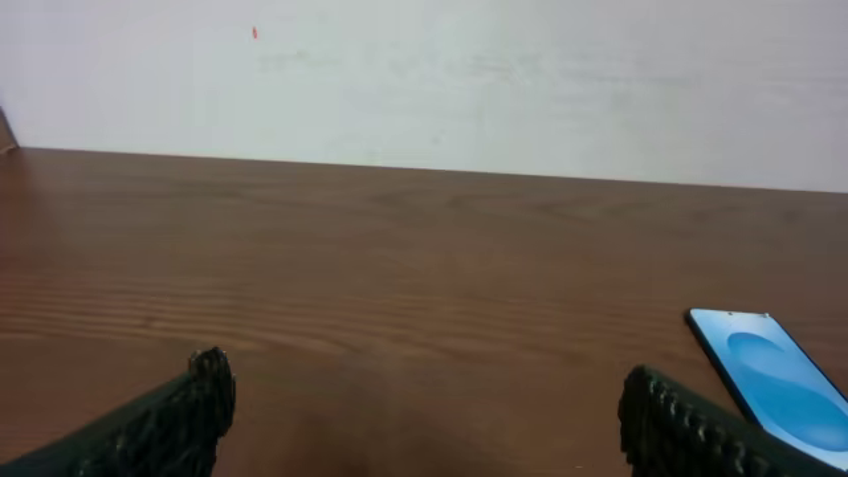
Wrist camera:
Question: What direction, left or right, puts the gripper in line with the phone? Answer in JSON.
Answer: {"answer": "right"}

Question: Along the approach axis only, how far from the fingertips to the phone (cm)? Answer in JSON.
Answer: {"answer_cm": 14.9}

